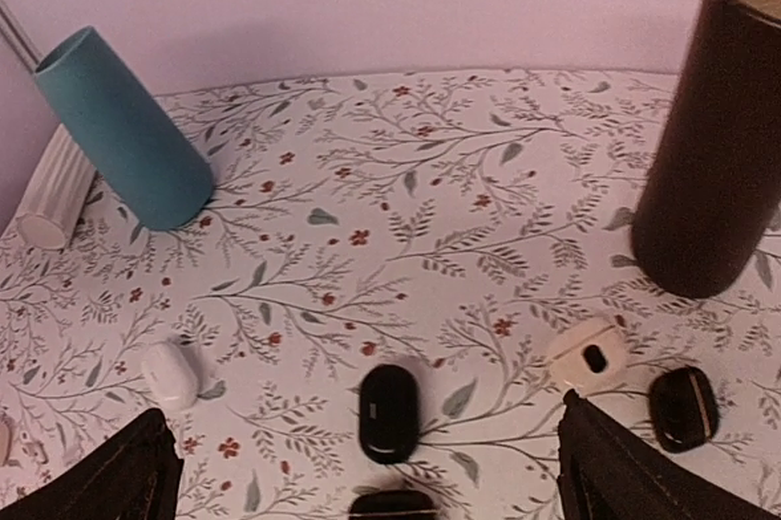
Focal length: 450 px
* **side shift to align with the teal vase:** Left 219 mm
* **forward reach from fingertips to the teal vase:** 285 mm
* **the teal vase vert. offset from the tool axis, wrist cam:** Up 16 mm
